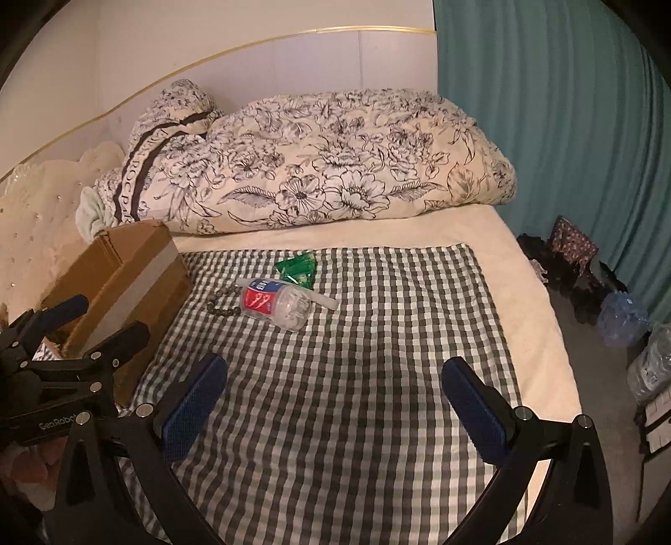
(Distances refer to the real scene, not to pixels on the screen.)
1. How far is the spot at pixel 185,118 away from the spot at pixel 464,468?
43.4 in
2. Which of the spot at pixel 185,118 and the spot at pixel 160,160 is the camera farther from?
the spot at pixel 185,118
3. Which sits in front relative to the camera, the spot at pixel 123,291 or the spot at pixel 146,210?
the spot at pixel 123,291
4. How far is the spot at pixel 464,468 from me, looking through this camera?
7.4 in
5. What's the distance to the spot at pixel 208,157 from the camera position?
20.6 in
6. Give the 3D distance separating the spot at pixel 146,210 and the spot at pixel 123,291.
14.5 in
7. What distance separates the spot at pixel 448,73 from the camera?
30.8 in
